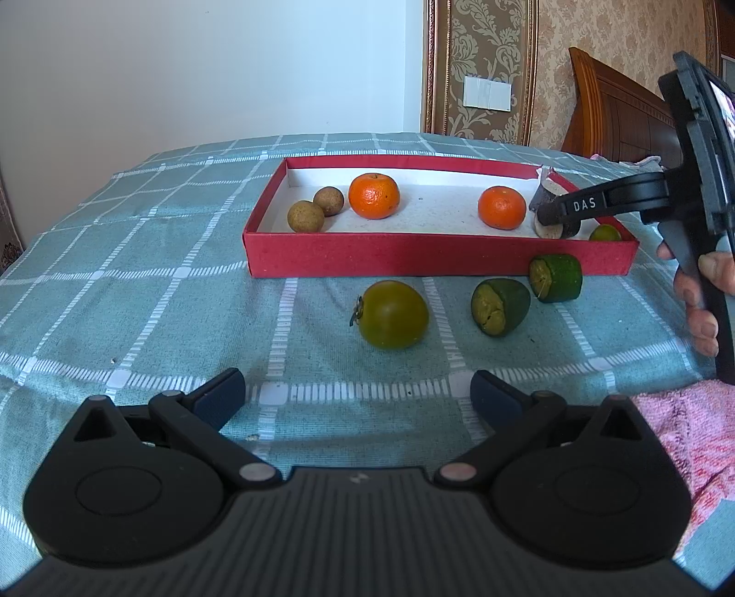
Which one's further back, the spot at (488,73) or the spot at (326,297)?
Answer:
The spot at (488,73).
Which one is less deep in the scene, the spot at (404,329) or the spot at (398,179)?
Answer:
The spot at (404,329).
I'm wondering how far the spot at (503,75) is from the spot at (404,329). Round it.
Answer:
Around 99 centimeters.
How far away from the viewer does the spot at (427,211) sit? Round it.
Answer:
Around 32 centimeters.
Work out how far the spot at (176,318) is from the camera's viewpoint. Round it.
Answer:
Around 19 centimeters.
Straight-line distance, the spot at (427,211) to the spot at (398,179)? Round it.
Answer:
Around 7 centimeters.
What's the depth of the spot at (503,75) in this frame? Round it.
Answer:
Around 79 centimeters.
